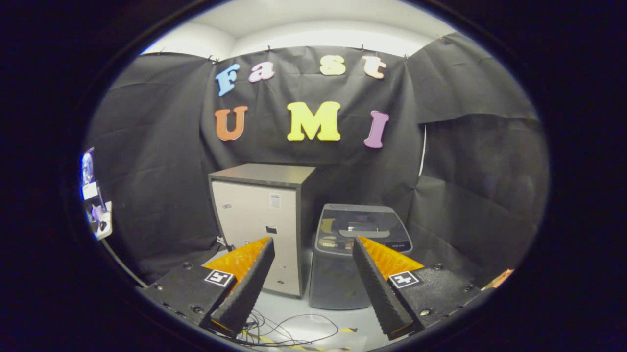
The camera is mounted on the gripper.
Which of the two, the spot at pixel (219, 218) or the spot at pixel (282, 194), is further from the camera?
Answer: the spot at pixel (219, 218)
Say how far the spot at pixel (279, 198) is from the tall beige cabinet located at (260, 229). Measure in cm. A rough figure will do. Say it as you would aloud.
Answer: sixteen centimetres
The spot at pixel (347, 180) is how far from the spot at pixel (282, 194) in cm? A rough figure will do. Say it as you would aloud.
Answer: seventy-one centimetres
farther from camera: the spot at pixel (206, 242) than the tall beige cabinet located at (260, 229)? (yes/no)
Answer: yes
